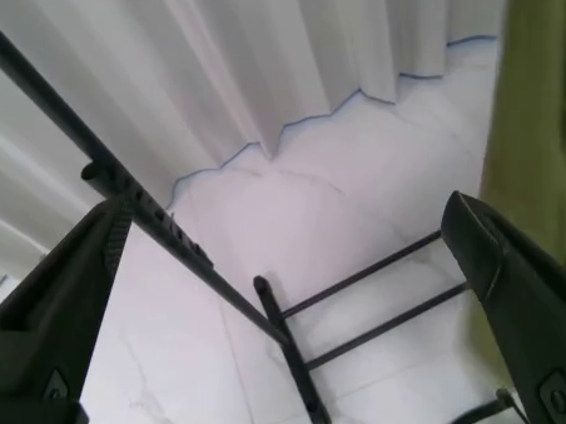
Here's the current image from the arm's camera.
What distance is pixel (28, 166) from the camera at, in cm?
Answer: About 112.0 cm
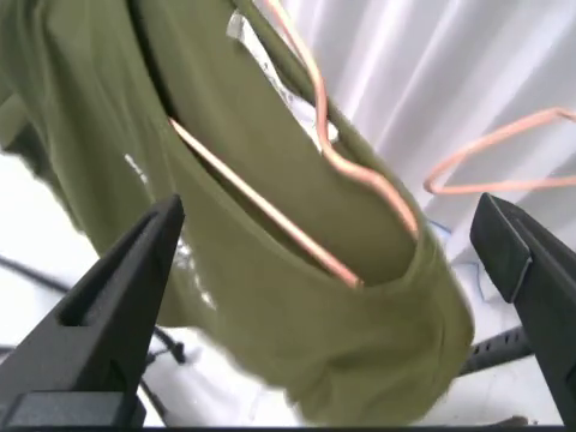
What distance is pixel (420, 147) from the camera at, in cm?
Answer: About 130.0 cm
